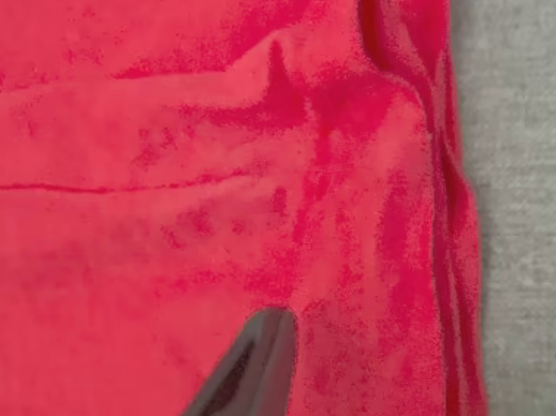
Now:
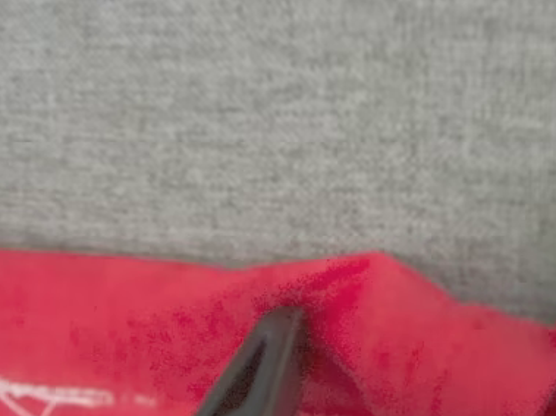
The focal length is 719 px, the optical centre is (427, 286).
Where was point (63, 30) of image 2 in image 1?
out of view
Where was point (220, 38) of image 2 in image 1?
out of view
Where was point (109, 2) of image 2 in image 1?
out of view
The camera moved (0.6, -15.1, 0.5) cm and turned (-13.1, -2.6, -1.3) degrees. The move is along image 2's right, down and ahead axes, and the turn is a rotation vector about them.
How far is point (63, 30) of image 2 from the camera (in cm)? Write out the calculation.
In image 1: out of view, so can't triangulate
Depth by eye ≈ 10.7 cm
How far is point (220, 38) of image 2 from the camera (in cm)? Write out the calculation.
In image 1: out of view, so can't triangulate
Depth by eye ≈ 10.1 cm
